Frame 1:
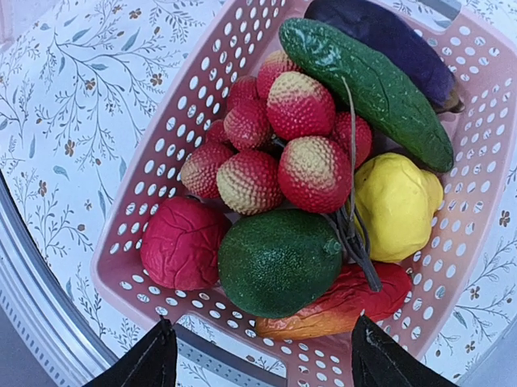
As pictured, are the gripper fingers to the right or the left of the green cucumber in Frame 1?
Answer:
Left.
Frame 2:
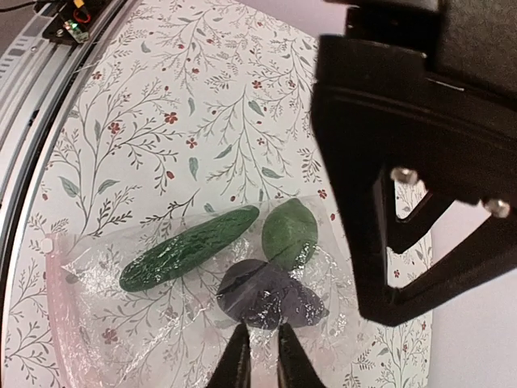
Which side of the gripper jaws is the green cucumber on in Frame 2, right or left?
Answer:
Left.
